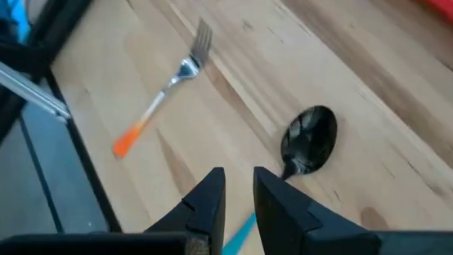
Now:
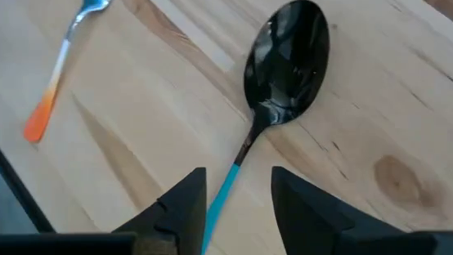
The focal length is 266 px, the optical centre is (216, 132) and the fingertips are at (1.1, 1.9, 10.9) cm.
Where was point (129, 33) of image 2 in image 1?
[207, 96]
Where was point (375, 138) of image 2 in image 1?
[362, 194]
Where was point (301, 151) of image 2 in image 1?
[312, 193]
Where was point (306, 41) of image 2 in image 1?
[322, 132]
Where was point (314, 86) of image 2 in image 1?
[324, 157]
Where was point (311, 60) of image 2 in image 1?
[323, 143]
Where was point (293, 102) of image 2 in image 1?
[311, 163]
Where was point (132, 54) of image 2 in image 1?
[206, 110]
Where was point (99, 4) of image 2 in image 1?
[190, 74]
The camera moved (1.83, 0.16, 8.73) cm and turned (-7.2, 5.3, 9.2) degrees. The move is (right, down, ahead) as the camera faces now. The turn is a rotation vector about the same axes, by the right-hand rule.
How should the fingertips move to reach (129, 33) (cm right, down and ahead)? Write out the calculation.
Match in image 1: (207, 96)
Lens distortion: small
With the camera's turn undone = (207, 96) rotated by (7.2, -5.3, -9.2) degrees = (173, 65)
Shift in x = 173 - 129 = 44 px
Pixels from centre = 173 - 216 = -43 px
Depth = (focal length * move right - pixels from centre * move ahead) / shift = (266 * 1.83 - (-43) * 8.73) / 44 = (486.78 - (-375.39)) / 44 = 862.17 / 44 = 19.6 cm
Right of the camera = (x - centre x) * depth / focal length = (129 - 216) * 19.6 / 266 = -6.4 cm
Down from the camera = (y - centre y) * depth / focal length = (33 - 132) * 19.6 / 266 = -7.3 cm
From the fingertips = (right, down, depth) - fingertips = (-6.4, -7.3, 19.6) - (1.1, 1.9, 10.9) = (-7.5, -9.2, 8.7) cm
Would closing now pinch that exact spot? no
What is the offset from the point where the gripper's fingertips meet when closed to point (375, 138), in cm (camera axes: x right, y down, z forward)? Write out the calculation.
Match in image 1: (362, 194)
Lens distortion: small
With the camera's turn undone = (362, 194) rotated by (7.2, -5.3, -9.2) degrees = (334, 137)
Shift in x = 334 - 375 = -41 px
Pixels from centre = 334 - 216 = 118 px
Depth = (focal length * move right - pixels from centre * move ahead) / shift = (266 * 1.83 - 118 * 8.73) / (-41) = (486.78 - 1030.14) / (-41) = -543.36 / (-41) = 13.3 cm
Right of the camera = (x - centre x) * depth / focal length = (375 - 216) * 13.3 / 266 = 8.0 cm
Down from the camera = (y - centre y) * depth / focal length = (138 - 132) * 13.3 / 266 = 0.3 cm
From the fingertips = (right, down, depth) - fingertips = (8.0, 0.3, 13.3) - (1.1, 1.9, 10.9) = (6.9, -1.6, 2.4) cm
Would closing now pinch that exact spot? no
